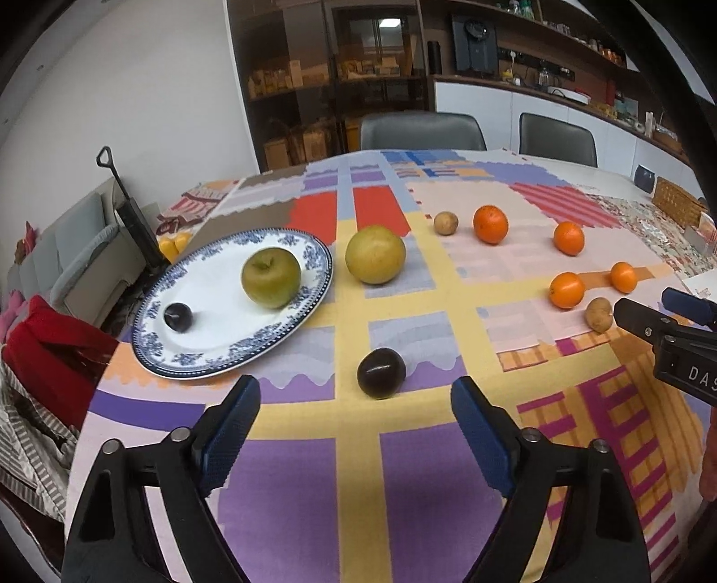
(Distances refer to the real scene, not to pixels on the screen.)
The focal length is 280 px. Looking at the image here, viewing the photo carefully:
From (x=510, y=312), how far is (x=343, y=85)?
1282mm

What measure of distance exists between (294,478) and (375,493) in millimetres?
45

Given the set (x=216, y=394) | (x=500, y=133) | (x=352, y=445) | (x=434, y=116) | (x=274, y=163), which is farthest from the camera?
(x=274, y=163)

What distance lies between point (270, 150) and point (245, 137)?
1.046ft

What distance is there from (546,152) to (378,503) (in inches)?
42.85

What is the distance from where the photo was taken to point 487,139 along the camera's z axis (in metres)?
0.98

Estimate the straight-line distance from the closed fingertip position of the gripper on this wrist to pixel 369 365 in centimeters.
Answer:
2.2

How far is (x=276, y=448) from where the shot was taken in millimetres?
140

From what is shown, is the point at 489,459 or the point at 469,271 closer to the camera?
the point at 489,459

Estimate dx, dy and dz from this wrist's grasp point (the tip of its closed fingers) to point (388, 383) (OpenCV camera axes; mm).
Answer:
(19, 9, 19)

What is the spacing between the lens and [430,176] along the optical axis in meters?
0.44

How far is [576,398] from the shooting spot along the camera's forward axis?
0.13m

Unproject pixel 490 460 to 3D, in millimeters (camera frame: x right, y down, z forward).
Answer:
(41, 48, 68)

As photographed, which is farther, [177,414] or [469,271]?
[469,271]

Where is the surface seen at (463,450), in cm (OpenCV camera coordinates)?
(5.9, 7.9, 12.7)

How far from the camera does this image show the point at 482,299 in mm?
208

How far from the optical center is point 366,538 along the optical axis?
0.10m

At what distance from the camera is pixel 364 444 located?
139 millimetres

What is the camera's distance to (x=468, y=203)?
0.34 m

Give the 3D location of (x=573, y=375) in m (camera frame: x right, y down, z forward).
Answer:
(0.152, 0.049, 0.143)

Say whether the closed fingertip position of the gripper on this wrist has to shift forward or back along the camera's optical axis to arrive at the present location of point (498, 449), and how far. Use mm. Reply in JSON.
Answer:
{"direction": "back", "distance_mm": 66}

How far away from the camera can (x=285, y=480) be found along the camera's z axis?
0.411ft

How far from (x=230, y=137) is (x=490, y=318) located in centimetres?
166.1

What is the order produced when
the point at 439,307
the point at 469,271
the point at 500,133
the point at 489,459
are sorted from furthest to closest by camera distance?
1. the point at 500,133
2. the point at 469,271
3. the point at 439,307
4. the point at 489,459

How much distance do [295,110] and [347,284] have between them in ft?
4.21

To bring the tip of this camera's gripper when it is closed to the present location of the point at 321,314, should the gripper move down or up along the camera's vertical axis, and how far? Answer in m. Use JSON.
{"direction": "up", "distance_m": 0.027}

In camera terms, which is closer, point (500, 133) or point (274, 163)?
point (500, 133)
